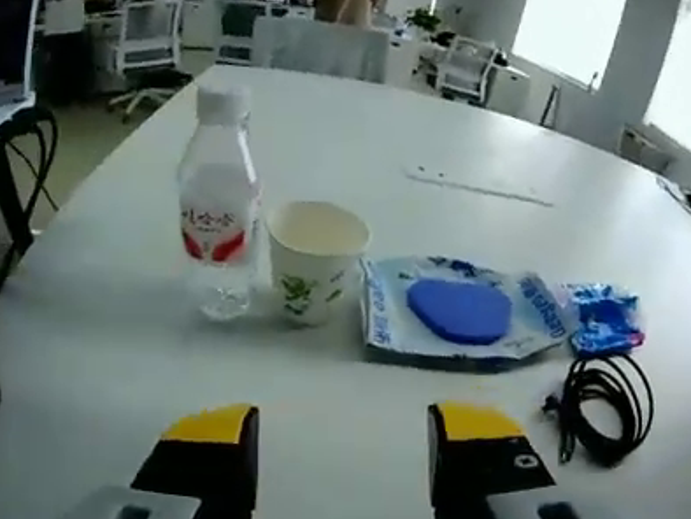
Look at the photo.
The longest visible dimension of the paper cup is 93 millimetres.
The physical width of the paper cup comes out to 61 millimetres.
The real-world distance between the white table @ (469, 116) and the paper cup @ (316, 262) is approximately 890 millimetres.
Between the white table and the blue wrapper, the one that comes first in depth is the blue wrapper.
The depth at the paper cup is 245 millimetres.
